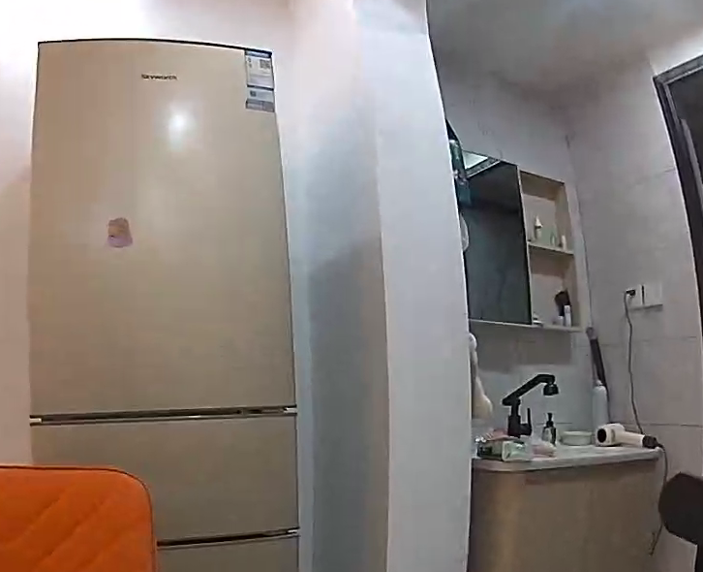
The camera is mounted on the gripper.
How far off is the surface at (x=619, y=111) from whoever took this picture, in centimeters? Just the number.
219.2
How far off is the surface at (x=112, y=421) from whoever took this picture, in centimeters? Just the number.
99.9
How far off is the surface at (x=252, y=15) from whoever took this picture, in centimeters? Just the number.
191.6
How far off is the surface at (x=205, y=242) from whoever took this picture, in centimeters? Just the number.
114.9
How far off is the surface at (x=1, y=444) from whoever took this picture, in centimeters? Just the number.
131.1
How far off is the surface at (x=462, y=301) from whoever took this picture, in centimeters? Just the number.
148.2
